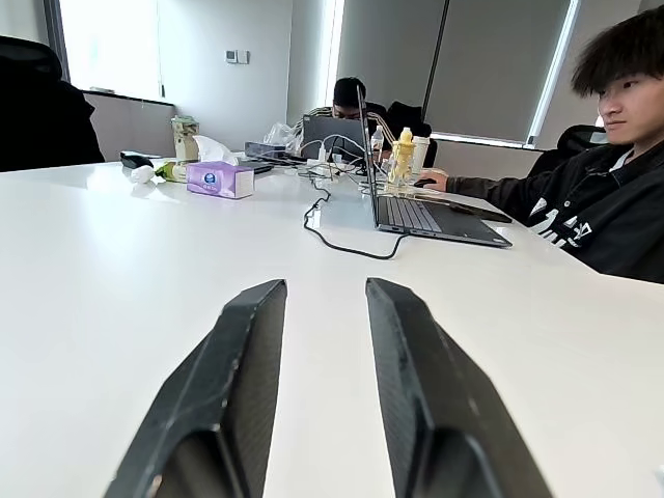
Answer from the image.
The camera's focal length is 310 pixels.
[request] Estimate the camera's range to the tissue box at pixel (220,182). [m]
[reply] roughly 0.73 metres
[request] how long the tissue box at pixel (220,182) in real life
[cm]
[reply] roughly 16 centimetres
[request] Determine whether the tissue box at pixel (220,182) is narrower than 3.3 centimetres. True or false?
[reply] false
